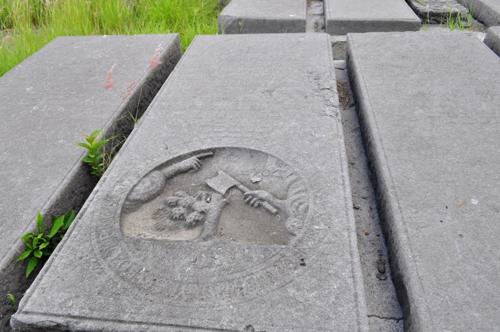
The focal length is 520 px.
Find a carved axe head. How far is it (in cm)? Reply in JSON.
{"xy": [222, 182], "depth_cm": 194.3}
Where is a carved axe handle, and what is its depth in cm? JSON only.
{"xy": [261, 202], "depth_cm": 185.5}
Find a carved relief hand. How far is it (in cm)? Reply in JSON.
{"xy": [192, 162], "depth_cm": 201.4}
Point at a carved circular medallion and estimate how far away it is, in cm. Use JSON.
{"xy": [211, 227], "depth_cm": 176.9}
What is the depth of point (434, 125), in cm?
215.9
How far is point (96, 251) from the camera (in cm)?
167.7
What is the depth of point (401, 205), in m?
1.792
